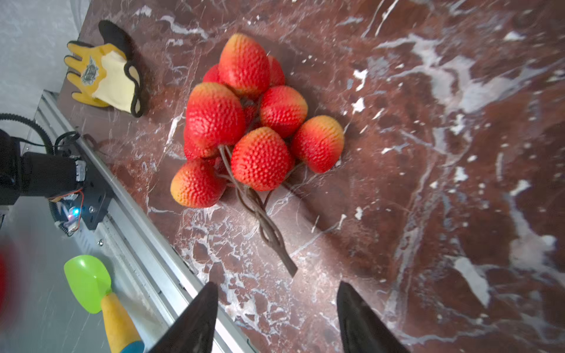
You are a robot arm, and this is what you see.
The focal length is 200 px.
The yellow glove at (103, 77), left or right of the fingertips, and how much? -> Left: 24.9 centimetres
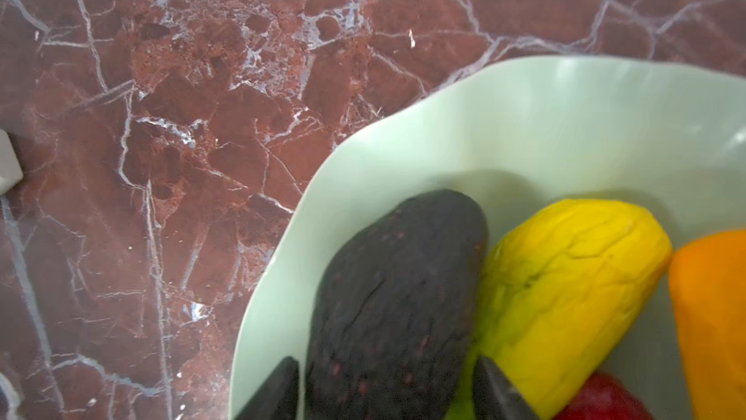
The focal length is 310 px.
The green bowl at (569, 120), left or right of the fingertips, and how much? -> Right: 7.3 centimetres
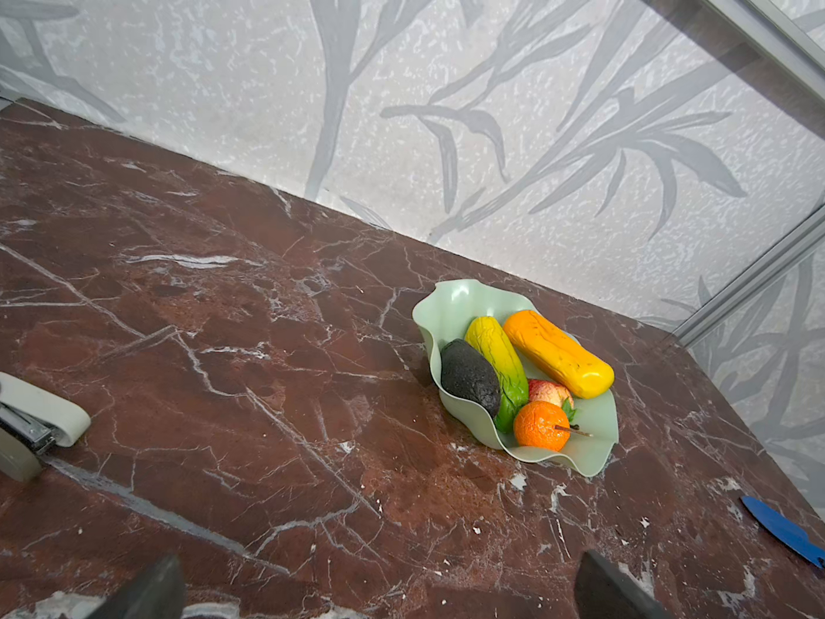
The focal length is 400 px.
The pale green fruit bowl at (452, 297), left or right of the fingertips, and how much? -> Right: 8.7 centimetres
